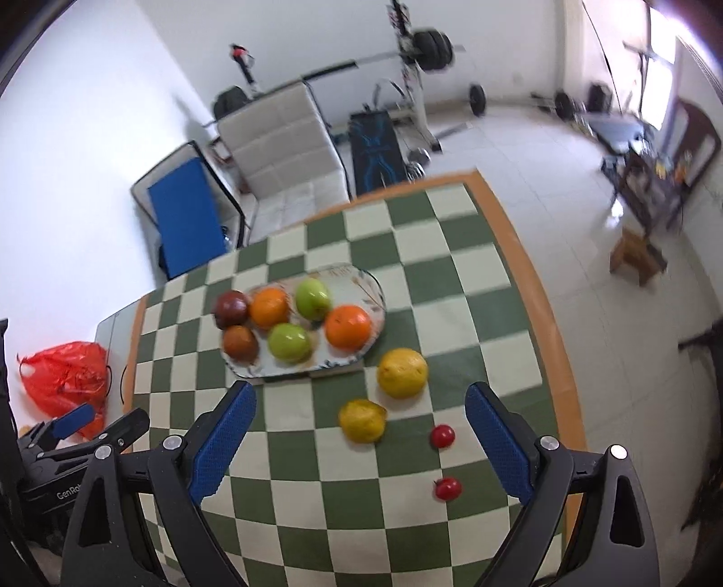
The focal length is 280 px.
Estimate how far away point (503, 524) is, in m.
0.23
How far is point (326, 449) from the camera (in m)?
0.34
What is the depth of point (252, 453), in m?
0.36
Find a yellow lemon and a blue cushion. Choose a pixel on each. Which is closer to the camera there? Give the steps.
Yellow lemon: pixel (402, 371), depth ≈ 30.1 cm
Blue cushion: pixel (189, 227), depth ≈ 92.7 cm
Compare the depths: 30.1 < 92.7
Answer: yellow lemon
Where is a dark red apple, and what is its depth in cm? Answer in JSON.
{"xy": [232, 304], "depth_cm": 39.5}
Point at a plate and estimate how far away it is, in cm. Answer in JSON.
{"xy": [352, 286], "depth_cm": 42.1}
